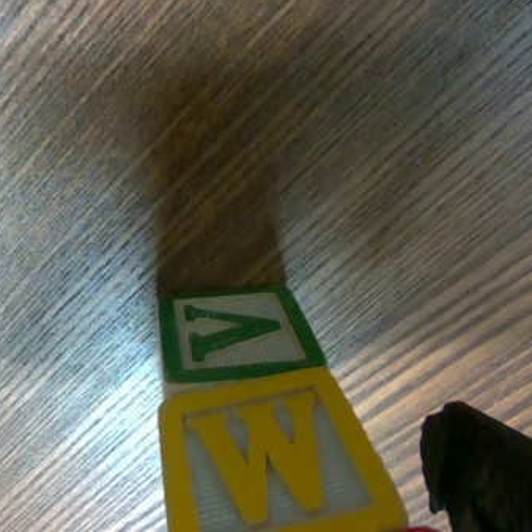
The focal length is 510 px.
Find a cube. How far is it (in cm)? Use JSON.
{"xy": [274, 466], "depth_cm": 7.2}
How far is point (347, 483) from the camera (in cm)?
7.0
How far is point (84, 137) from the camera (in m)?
0.096
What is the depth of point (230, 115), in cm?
9.7
